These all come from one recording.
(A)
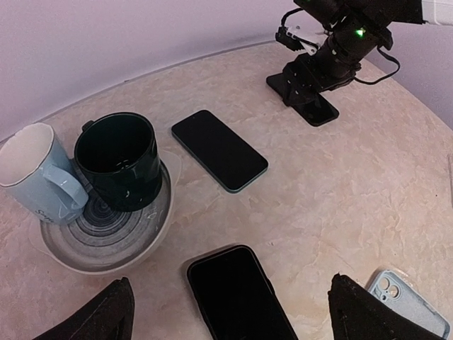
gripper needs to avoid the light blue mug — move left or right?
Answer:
right
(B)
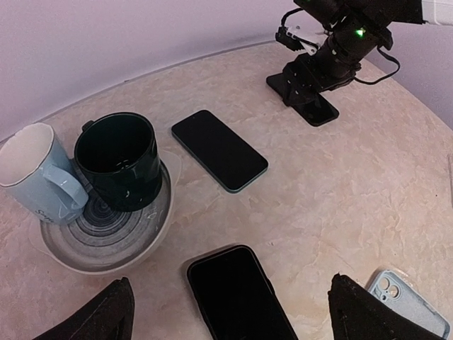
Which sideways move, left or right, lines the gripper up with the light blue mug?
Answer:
left
